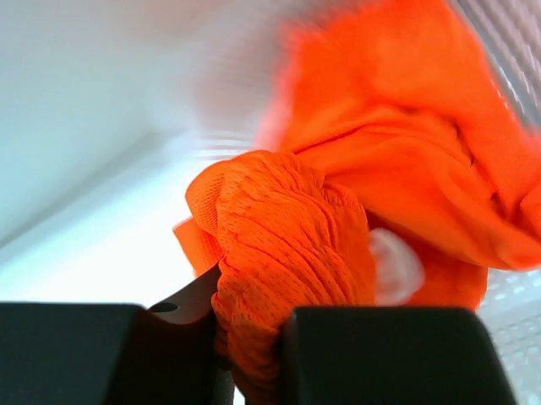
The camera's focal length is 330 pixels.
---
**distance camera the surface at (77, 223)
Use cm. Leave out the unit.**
47.2

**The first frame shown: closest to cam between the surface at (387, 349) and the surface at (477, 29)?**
surface at (387, 349)

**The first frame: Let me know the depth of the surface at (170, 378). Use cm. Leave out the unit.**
4.7

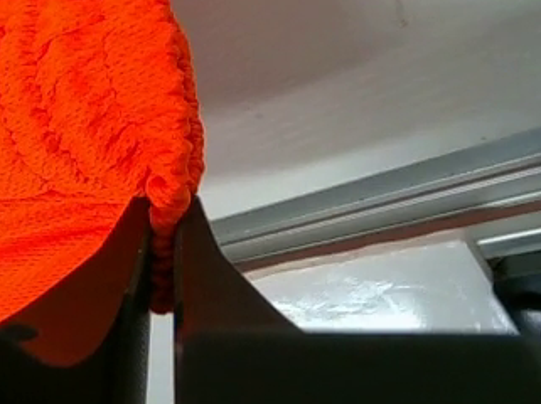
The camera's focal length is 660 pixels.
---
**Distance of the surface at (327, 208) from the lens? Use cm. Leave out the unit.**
27.8

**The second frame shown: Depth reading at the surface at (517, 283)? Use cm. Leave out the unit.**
26.9

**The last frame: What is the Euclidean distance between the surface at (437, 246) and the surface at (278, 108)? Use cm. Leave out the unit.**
8.3

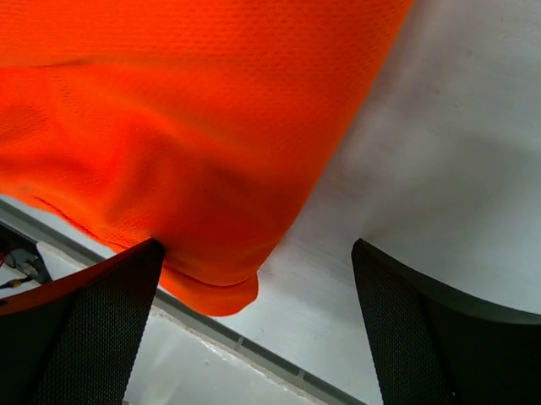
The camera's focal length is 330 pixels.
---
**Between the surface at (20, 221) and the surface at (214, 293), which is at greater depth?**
surface at (20, 221)

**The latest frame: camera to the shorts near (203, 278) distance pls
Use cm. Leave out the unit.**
15.4

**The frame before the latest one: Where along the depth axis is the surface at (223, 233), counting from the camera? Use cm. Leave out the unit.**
30.9

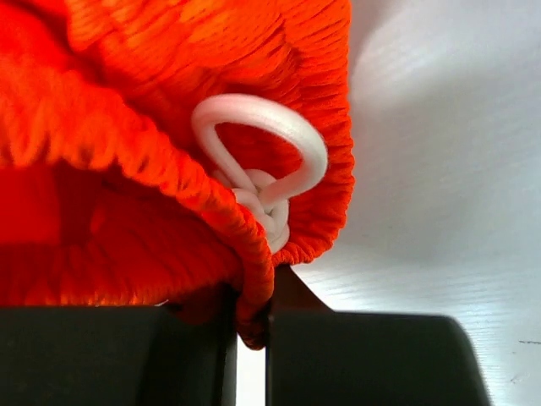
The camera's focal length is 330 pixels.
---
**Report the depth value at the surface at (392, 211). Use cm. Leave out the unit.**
13.5

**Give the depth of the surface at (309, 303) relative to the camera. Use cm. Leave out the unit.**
7.9

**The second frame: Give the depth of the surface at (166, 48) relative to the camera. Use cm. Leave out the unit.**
15.0

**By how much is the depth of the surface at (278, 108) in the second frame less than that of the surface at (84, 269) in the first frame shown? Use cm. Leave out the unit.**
22.0

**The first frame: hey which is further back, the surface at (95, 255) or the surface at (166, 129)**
surface at (95, 255)

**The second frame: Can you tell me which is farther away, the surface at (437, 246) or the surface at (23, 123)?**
surface at (437, 246)

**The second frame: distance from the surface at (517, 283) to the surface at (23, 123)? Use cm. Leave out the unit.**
19.4

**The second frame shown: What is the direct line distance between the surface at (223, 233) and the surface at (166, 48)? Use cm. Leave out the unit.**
16.7

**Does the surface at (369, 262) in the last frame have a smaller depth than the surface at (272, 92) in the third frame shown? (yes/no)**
no

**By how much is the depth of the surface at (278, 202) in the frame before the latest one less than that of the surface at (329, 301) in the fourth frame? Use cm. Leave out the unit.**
5.9

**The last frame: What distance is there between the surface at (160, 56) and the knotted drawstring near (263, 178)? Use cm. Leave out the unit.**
4.8

